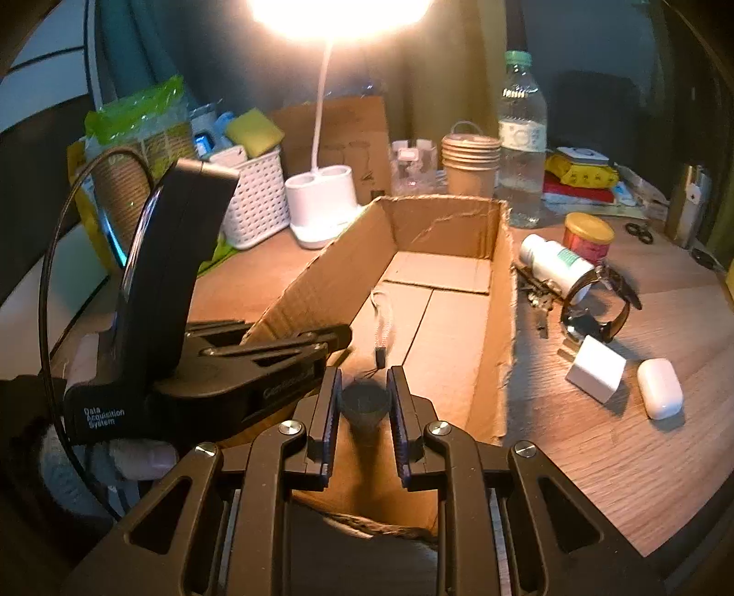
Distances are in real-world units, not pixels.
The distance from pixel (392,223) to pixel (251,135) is 217mm.
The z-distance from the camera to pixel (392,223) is 283mm.
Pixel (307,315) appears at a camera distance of 188mm.
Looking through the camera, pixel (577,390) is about 154mm away.
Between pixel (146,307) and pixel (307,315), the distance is 120mm.
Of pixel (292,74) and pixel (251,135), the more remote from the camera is pixel (292,74).
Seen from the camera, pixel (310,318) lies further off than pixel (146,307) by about 117mm.
